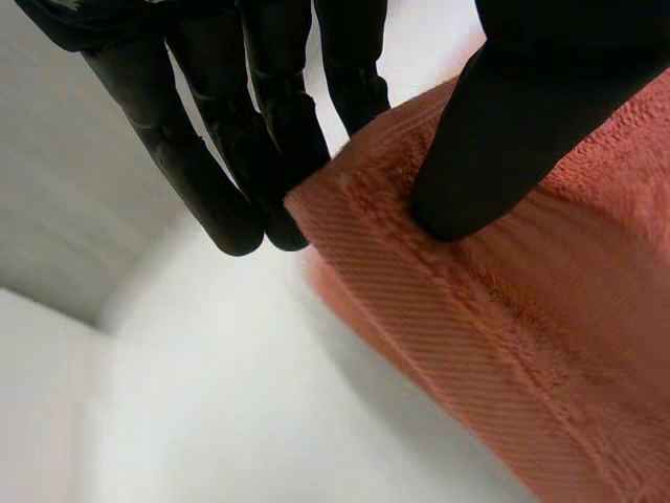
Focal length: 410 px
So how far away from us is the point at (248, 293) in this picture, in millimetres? 399 millimetres
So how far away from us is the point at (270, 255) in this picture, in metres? 0.413 metres
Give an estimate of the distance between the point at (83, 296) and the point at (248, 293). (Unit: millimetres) 318 millimetres
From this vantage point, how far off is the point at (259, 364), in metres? 0.327 metres
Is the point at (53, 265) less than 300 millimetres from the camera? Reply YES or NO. NO
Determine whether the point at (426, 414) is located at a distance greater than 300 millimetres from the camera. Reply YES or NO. NO
